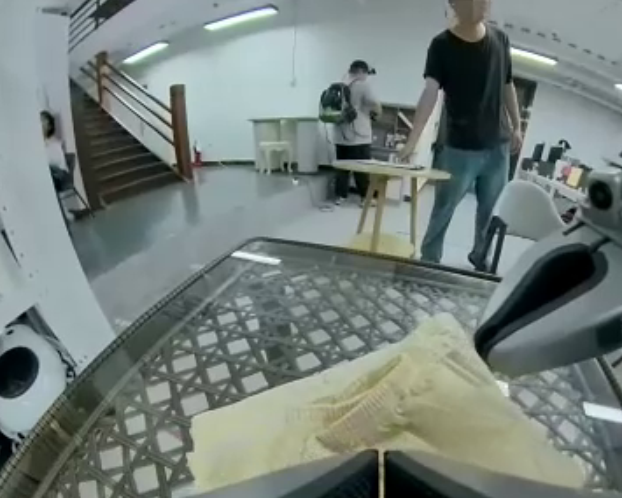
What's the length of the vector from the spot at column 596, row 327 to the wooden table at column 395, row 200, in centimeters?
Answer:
363.5 cm
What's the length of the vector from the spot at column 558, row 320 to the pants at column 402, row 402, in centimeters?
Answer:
11.4 cm
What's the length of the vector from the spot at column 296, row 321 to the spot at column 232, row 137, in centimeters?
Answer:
475.9 cm
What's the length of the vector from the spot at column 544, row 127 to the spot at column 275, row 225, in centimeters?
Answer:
524.6 cm
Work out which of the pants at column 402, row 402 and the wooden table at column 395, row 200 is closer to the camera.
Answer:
The pants
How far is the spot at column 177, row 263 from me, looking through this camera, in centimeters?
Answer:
180.5 cm
